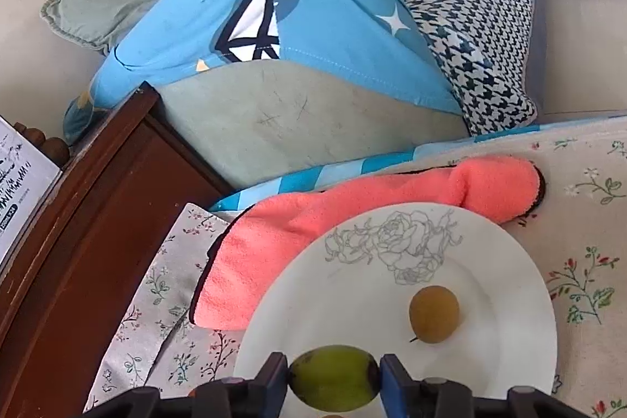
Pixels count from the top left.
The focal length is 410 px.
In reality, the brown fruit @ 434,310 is 1.0 inches wide.
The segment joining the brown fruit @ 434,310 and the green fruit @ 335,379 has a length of 3.4 inches.
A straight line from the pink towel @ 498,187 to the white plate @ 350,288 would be 4.6 inches long.
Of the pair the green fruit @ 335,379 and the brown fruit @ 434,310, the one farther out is the brown fruit.
